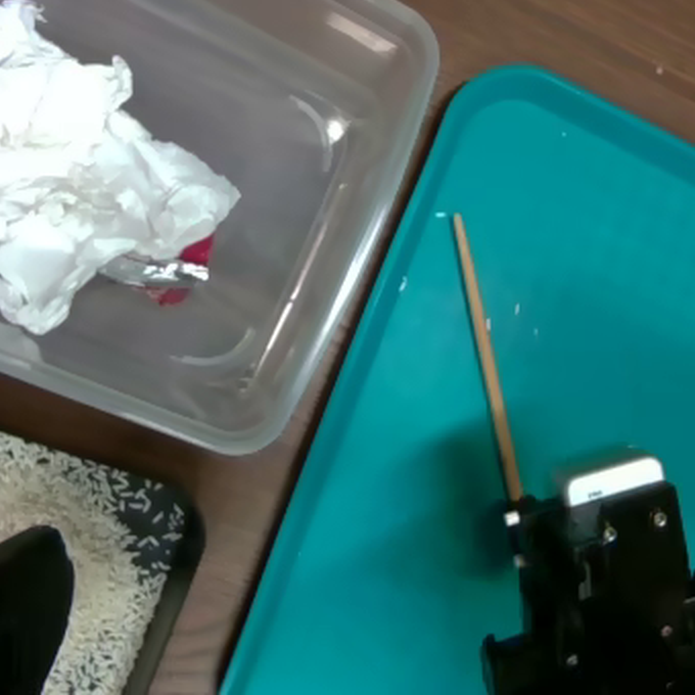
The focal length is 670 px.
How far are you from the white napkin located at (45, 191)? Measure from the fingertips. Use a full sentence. Measured at the fingertips, my distance to the white napkin is 24 cm.
